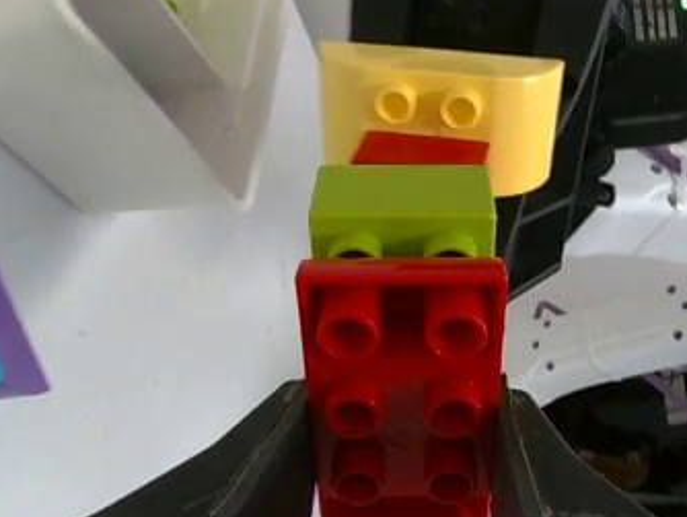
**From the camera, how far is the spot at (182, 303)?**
50.5 centimetres.

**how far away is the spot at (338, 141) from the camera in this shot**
19.3 centimetres.

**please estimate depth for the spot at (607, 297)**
61.6 centimetres.

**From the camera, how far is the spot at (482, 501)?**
14.1 centimetres.

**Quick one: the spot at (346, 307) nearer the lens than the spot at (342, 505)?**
Yep.

